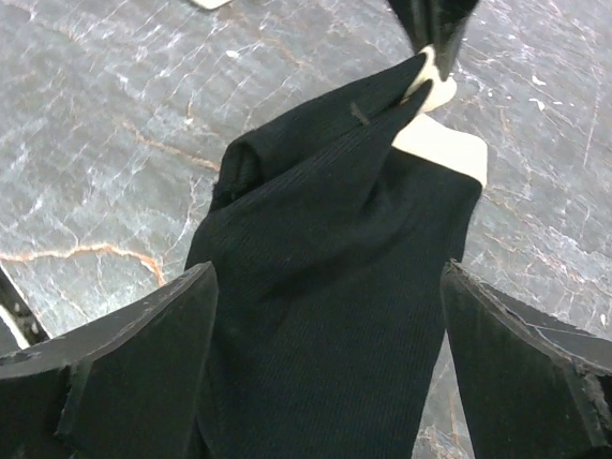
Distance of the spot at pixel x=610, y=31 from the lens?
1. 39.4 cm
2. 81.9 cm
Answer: 1
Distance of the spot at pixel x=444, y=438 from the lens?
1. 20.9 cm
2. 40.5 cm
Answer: 1
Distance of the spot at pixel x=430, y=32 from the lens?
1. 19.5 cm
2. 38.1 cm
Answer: 1
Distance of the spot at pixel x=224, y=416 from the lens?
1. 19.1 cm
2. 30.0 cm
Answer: 1
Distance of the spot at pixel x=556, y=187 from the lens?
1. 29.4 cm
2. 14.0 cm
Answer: 1
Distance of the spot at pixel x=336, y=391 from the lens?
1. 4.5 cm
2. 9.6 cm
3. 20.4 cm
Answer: 3
